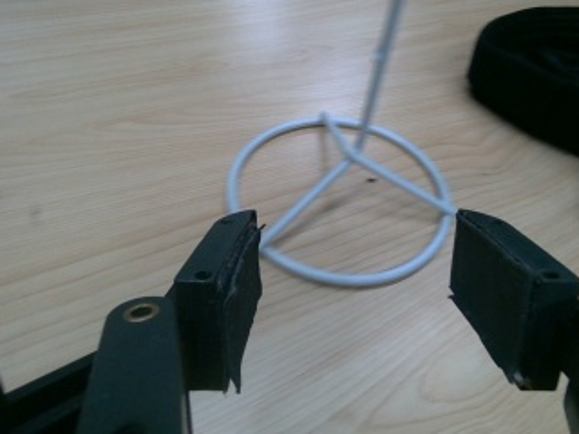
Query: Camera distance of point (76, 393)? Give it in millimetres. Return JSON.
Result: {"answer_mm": 66}
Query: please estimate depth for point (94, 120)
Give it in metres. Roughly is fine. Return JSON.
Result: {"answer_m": 0.28}
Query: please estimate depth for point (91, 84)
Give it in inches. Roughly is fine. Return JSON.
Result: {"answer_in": 12}
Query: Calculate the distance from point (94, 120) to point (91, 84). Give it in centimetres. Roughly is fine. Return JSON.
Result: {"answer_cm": 4}
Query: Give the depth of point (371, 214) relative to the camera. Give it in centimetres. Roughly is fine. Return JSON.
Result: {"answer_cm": 24}
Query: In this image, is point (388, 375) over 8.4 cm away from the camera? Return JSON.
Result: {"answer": true}
